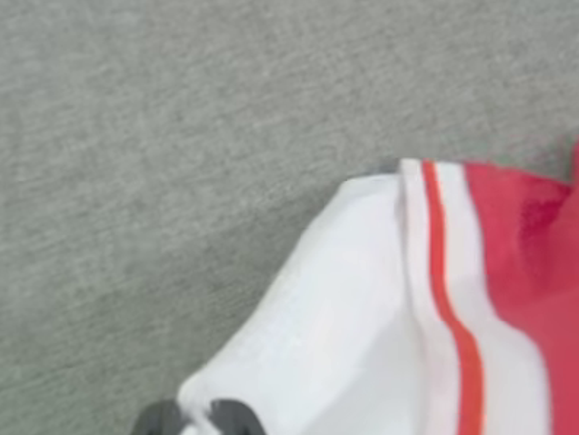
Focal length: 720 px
Can you measure pixel (43, 105) to pixel (377, 31)? Use inches. Just about 3.7 inches.
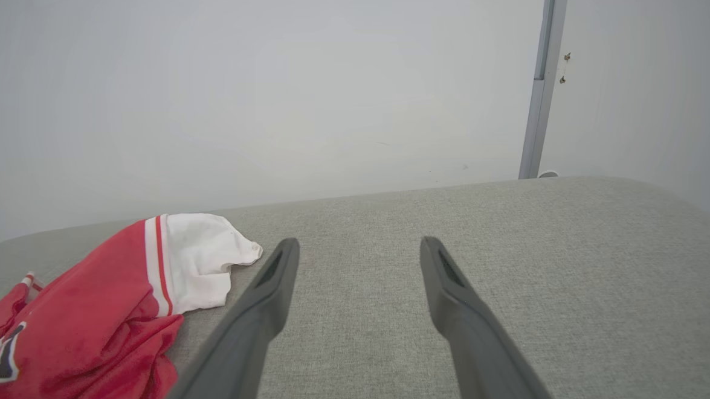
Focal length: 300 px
Can you measure the plain pale wall at (329, 68) to pixel (382, 338)? Use inches. Just about 16.4 inches.
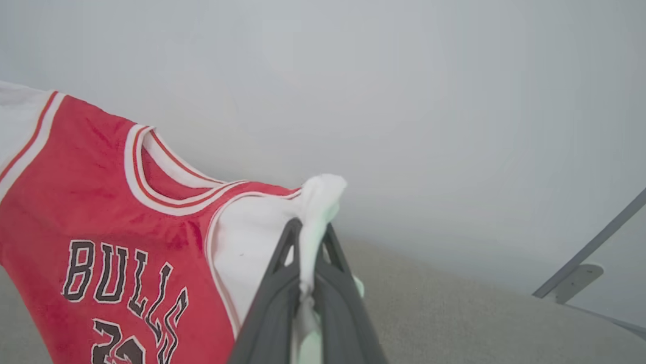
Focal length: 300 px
Can you measure pixel (442, 272) to pixel (399, 256)? Use inches. Just about 2.6 inches.
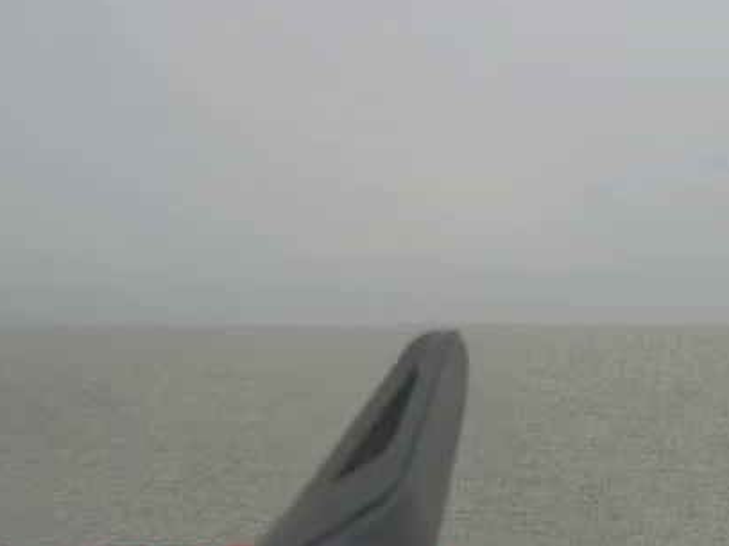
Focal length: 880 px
Can you measure pixel (668, 271) to pixel (706, 394)? Use inches. Just about 8.2 inches.
